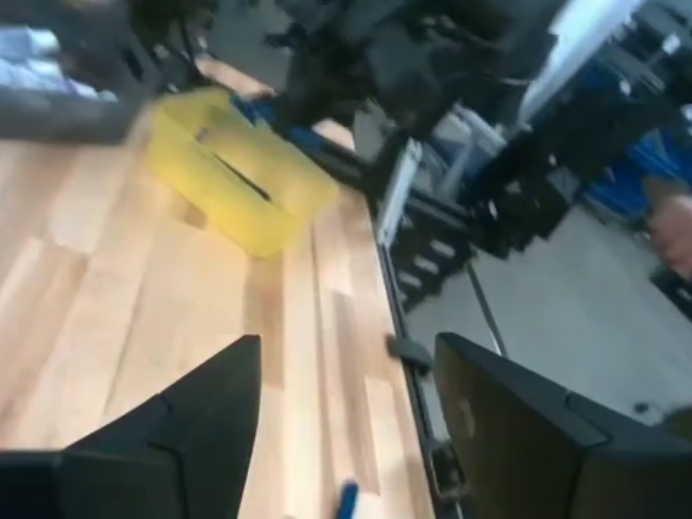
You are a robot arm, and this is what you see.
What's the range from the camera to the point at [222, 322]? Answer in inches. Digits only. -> 16
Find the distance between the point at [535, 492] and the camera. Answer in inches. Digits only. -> 3
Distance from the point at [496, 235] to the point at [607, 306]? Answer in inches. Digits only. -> 127
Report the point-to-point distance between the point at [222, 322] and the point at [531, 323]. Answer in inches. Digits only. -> 100
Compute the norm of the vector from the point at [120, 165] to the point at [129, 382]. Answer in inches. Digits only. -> 10
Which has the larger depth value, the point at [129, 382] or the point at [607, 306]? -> point at [607, 306]
